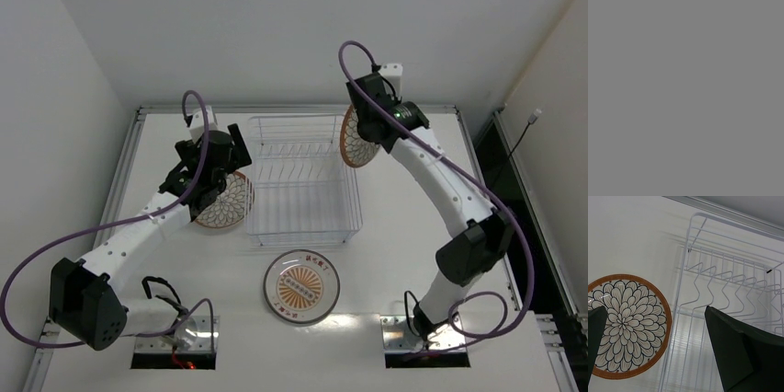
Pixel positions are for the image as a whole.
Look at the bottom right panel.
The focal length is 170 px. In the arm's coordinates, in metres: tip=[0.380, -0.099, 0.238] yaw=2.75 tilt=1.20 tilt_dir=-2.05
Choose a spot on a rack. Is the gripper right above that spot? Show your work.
Rack: pixel (729, 294)
Going straight down, the gripper lands at: (637, 331)
Gap right in the picture ≈ 0.231 m
Gap up in the picture ≈ 0.092 m
Picture right, in the arm's axes = (cos(yaw), sin(yaw)) = (cos(2.75), sin(2.75)) = (-0.924, 0.382)
Picture up, in the arm's axes = (-sin(yaw), cos(yaw)) = (-0.382, -0.924)
Move = gap right * picture right + gap up * picture up = 0.231 * (-0.924, 0.382) + 0.092 * (-0.382, -0.924) = (-0.249, 0.003) m
Goal = tip + move = (0.380, -0.099) + (-0.249, 0.003) = (0.131, -0.096) m
Distance to move = sqrt((-0.249)^2 + 0.003^2) = 0.249 m
Lined up (within 0.02 m)? 0.249 >= 0.02, so no
